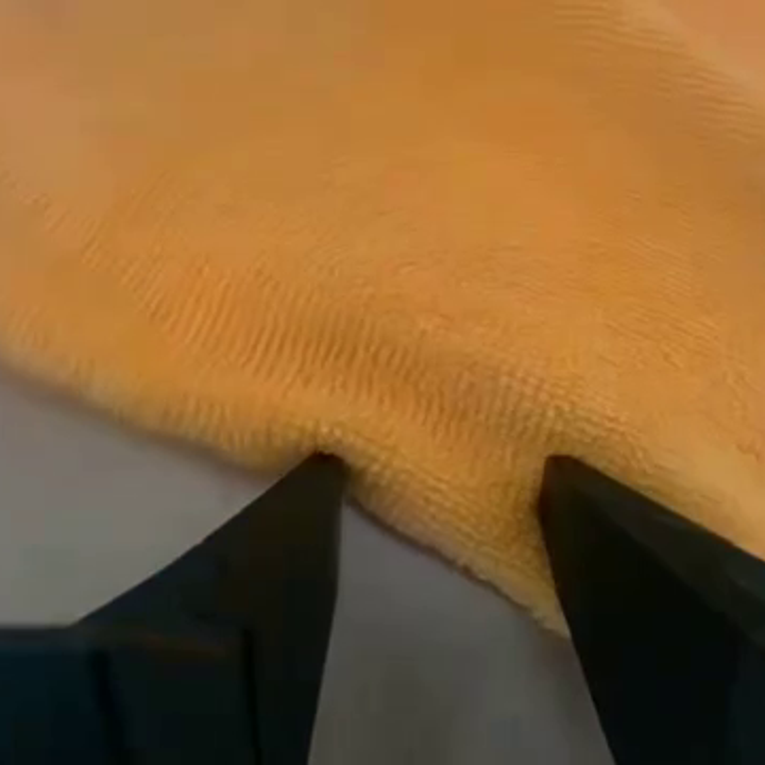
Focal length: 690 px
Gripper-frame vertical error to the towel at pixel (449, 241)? 3.6 centimetres up.
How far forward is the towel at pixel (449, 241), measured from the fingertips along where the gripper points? 2.8 centimetres.
